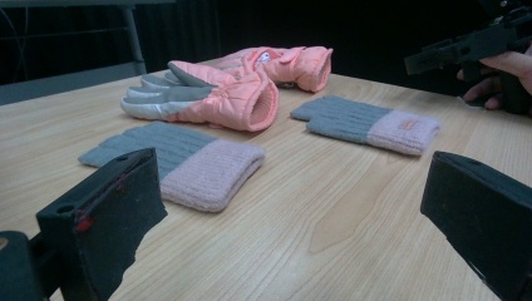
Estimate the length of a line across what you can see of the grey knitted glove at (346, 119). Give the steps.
Real size ≈ 14.9 cm
Edges: (296, 108), (432, 139)
Size in pixels = √((432 - 296)² + (139 - 108)²) = 139 px
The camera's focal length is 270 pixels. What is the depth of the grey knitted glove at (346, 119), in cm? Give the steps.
Depth = focal length · real size / size in pixels = 270 · 14.9 / 139 = 28.9 cm
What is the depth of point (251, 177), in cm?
22.6
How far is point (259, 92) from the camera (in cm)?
28.3
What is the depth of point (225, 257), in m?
0.157
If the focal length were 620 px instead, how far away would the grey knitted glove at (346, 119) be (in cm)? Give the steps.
Depth = focal length · real size / size in pixels = 620 · 14.9 / 139 = 66.5 cm
